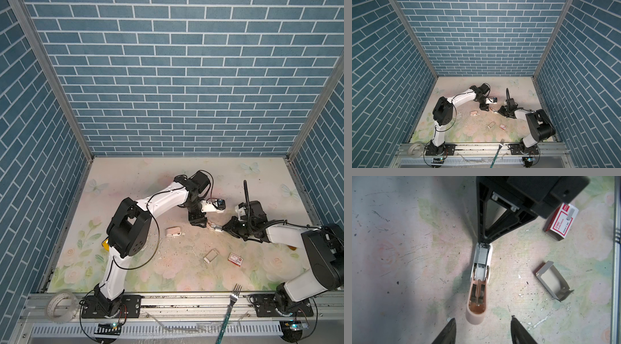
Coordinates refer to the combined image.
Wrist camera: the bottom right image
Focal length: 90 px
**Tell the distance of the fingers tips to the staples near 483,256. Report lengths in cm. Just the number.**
8.3

